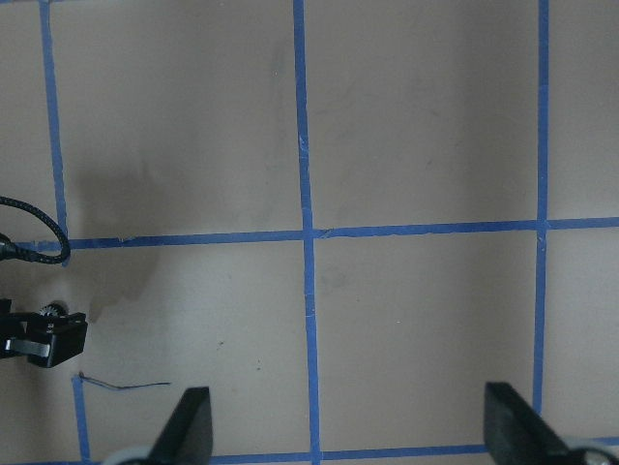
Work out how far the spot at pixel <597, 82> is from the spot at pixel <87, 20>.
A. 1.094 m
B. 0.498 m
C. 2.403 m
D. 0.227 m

B

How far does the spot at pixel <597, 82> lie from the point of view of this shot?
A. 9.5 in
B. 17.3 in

B

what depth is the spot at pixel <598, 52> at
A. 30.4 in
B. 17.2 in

B

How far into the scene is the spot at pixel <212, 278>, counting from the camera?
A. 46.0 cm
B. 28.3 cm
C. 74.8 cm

A

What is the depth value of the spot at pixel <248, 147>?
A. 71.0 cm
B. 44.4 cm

B

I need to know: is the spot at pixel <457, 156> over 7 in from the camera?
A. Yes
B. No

A

